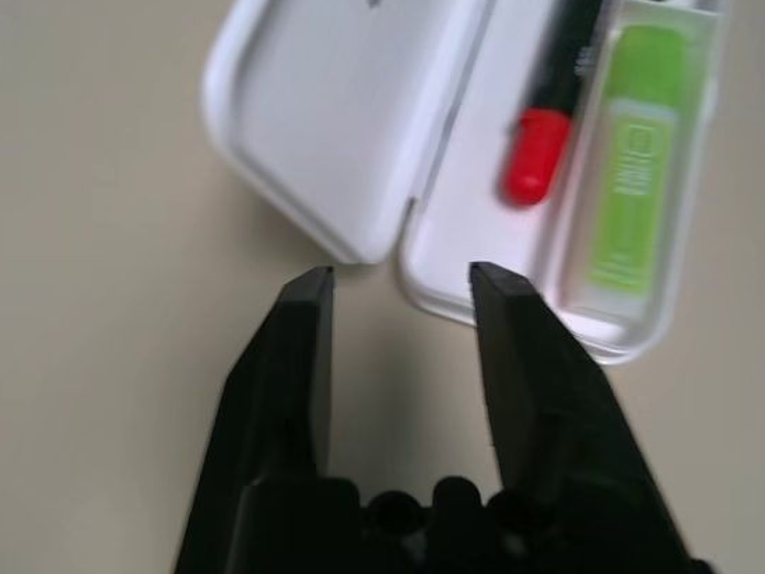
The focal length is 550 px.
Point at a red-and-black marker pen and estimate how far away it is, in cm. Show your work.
Position in the image: (546, 125)
Endpoints: (545, 58), (588, 71)
Size in the image = sqrt((588 - 545)^2 + (71 - 58)^2) = 45 px
Physical size: about 1.6 cm
Distance from the camera = focal length * physical size / size in the image = 550 * 1.6 / 45 = 19.6 cm
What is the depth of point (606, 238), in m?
0.185
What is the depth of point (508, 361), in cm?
9.2
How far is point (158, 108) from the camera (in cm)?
22.8
